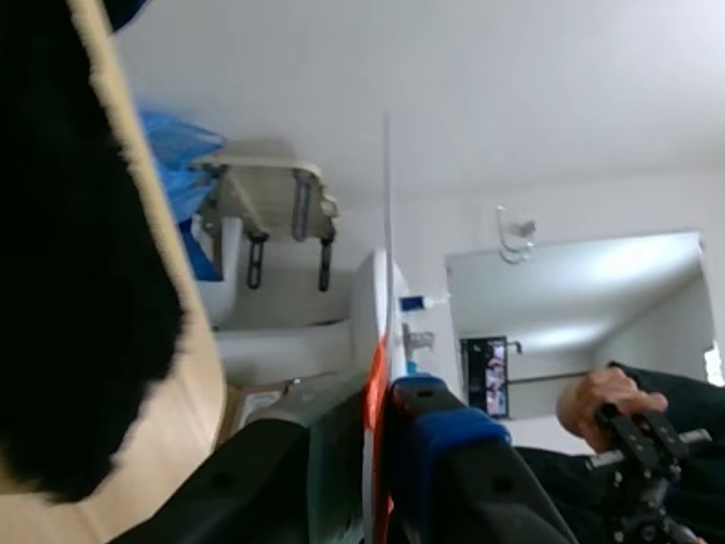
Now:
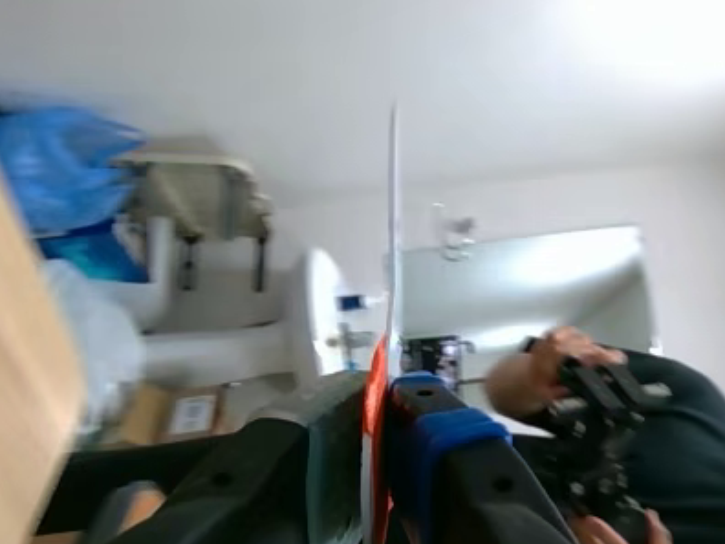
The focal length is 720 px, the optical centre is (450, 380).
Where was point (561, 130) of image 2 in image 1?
[627, 135]
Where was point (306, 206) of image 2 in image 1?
[371, 207]
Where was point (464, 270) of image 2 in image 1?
[523, 272]
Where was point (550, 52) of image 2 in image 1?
[622, 59]
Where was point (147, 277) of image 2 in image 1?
[220, 276]
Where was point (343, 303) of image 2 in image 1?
[404, 304]
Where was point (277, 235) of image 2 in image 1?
[341, 236]
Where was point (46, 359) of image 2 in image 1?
[200, 364]
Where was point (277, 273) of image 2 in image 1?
[341, 274]
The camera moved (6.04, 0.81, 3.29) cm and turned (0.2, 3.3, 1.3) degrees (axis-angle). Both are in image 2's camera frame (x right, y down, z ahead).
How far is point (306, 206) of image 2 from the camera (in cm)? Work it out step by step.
Same point in image 1: (371, 207)
Lens distortion: small
Corrected for the turn = (371, 207) rotated by (-0.2, -3.3, -1.3) degrees = (325, 211)
Disparity in x = 325 - 306 = 19 px
Pixels from centre = 325 - 450 = -125 px
Depth = (focal length × move right - pixels from centre × move ahead) / disparity = (720 × 6.04 - (-125) × 3.29) / 19 = (4348.8 - (-411.25)) / 19 = 4760.05 / 19 = 250.5 cm
